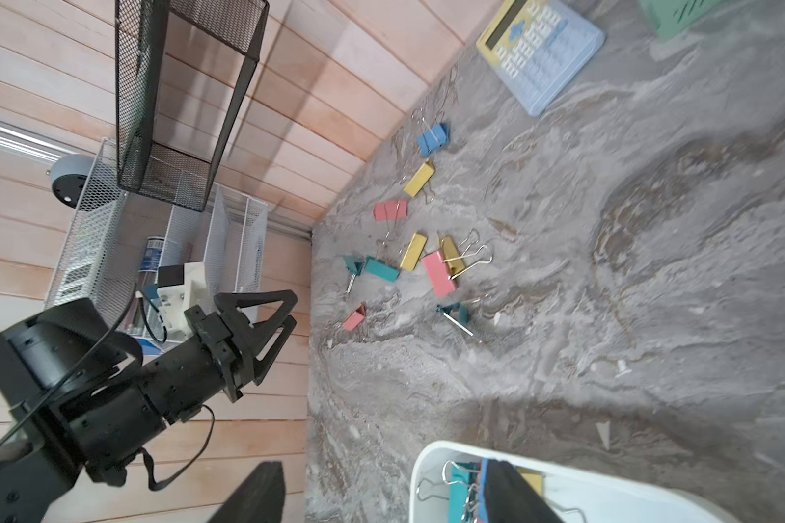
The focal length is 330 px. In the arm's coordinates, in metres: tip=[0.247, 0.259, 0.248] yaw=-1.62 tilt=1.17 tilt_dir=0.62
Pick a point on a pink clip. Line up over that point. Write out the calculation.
Pink clip: pixel (439, 273)
Spot straight below the gripper: (678, 446)
Offset right in the image ≈ -0.189 m
Offset up in the image ≈ 0.174 m
Image right, in the arm's axes = (cos(yaw), sin(yaw)) = (cos(-1.62), sin(-1.62)) = (-0.049, -0.999)
Image up, in the arm's axes = (-sin(yaw), cos(yaw)) = (0.999, -0.049)
Move = offset right × image right + offset up × image up = -0.189 × (-0.049, -0.999) + 0.174 × (0.999, -0.049) = (0.183, 0.180) m
Target = tip + move = (0.247, 0.259) + (0.183, 0.180) = (0.430, 0.439) m
Length of the move = √(0.183² + 0.180²) = 0.257 m
Lined up before the move (within 0.02 m)? 0.257 ≥ 0.02, so no
